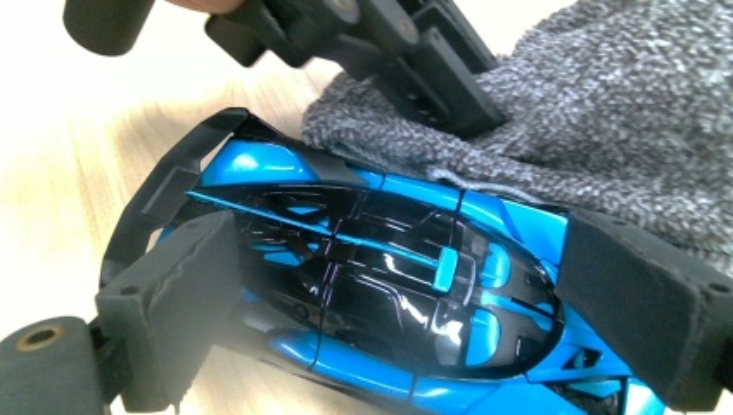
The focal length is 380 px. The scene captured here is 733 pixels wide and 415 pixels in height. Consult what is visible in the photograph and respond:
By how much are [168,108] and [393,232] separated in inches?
5.23

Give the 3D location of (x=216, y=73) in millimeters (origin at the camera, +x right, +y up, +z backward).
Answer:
(-73, 66, -184)

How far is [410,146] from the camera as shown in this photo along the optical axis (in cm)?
11.7

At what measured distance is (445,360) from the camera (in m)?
0.092

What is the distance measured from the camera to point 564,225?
0.352 feet

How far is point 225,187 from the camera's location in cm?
11.6

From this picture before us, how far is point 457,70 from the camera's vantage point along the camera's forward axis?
0.351ft

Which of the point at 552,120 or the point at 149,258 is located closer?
the point at 149,258

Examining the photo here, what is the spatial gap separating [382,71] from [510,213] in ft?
0.180

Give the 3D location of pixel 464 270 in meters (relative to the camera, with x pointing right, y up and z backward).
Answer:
(0.026, -0.017, -0.099)

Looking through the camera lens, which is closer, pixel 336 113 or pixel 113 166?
pixel 336 113

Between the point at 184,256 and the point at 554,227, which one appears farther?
the point at 554,227

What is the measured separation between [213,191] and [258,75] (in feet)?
0.296

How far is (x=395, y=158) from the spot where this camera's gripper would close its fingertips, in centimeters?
2.4

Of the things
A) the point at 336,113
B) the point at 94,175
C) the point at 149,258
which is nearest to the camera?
the point at 149,258

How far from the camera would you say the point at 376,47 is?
94 mm

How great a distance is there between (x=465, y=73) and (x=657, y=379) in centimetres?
8.6

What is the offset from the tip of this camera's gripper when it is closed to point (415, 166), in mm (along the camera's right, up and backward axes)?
(7, 19, -9)

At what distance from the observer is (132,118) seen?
0.172 metres

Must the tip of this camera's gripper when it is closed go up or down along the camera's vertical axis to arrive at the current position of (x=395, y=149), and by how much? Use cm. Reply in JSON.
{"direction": "up", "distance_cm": 2.5}

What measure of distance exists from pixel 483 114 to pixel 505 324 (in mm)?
61

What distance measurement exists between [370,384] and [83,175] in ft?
0.481

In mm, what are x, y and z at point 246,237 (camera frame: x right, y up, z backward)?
(-34, -9, -105)

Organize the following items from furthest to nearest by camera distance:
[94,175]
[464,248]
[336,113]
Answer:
[94,175]
[336,113]
[464,248]

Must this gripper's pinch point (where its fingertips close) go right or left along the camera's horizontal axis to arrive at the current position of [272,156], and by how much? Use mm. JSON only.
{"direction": "left", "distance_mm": 39}

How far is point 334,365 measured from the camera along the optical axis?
0.095 meters

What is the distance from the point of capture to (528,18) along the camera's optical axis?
0.644 ft
